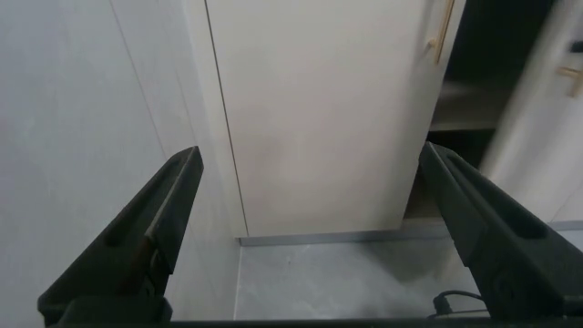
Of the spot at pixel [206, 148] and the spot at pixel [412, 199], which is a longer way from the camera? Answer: the spot at pixel [412, 199]
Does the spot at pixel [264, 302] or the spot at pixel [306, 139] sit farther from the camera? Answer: the spot at pixel [264, 302]
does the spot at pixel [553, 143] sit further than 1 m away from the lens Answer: no
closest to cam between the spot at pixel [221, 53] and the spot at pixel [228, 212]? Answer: the spot at pixel [221, 53]
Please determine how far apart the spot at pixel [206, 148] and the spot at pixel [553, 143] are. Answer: approximately 0.700 m
